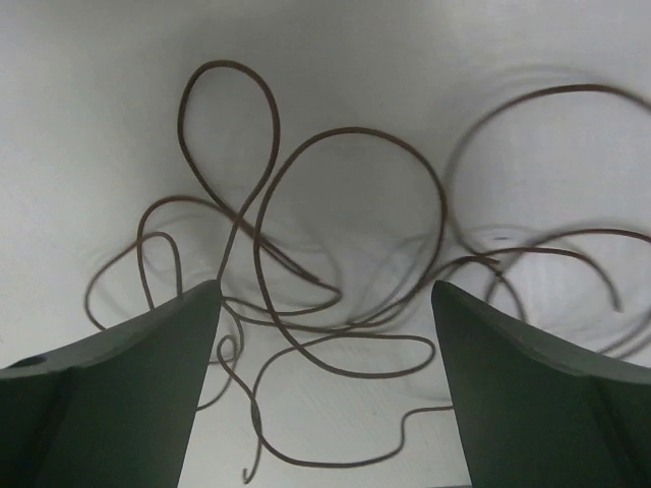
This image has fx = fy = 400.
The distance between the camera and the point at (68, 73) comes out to 123 millimeters.
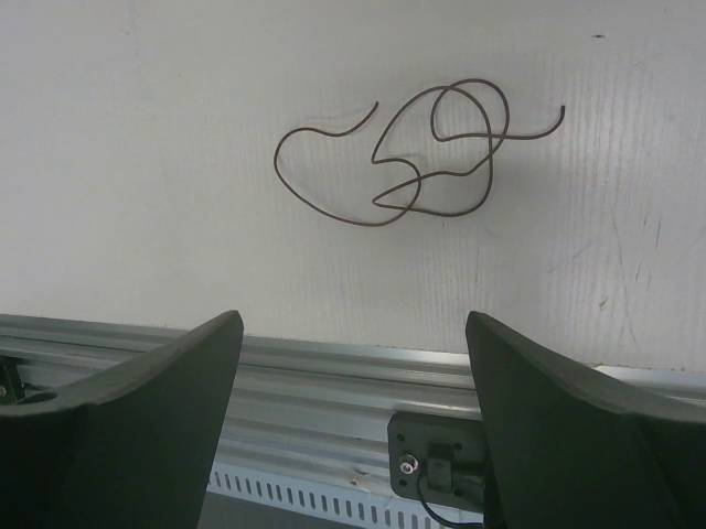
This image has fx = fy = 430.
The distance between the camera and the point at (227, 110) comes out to 288 millimeters.
